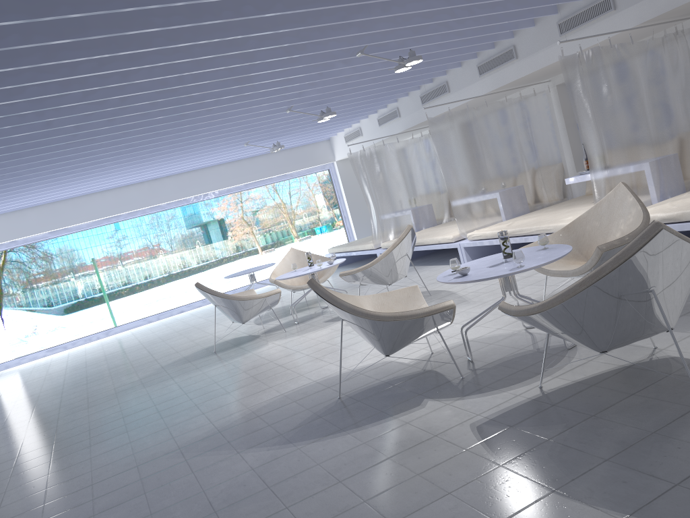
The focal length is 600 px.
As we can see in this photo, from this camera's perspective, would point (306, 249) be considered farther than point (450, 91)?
Yes

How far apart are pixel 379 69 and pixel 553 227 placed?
8.37ft

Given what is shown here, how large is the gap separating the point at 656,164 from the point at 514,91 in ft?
10.6

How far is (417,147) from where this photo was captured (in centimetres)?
964

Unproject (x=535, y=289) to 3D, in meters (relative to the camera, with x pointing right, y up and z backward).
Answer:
(1.63, -0.26, -5.12)

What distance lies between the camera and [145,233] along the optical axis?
1229 cm

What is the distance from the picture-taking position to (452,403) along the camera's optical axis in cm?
308

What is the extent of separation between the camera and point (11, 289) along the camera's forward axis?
37.0 feet

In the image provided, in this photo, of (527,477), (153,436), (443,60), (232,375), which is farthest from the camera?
(443,60)

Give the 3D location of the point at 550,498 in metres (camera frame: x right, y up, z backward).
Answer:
(0.69, -0.81, -2.02)

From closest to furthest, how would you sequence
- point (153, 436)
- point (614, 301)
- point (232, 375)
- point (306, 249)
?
point (614, 301) < point (153, 436) < point (232, 375) < point (306, 249)

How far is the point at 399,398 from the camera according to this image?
3.38 meters

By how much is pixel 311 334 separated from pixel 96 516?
3.10m

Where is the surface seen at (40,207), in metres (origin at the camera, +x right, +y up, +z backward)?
(-5.06, 0.86, -9.93)

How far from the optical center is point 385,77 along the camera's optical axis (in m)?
7.42

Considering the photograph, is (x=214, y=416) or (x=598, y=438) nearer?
(x=598, y=438)

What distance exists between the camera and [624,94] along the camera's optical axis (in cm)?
542

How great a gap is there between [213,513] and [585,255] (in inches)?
124

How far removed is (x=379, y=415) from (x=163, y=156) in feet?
21.7

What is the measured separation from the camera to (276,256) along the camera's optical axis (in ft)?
44.0

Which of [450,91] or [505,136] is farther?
[450,91]

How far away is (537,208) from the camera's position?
25.7 feet

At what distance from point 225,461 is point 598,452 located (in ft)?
6.13
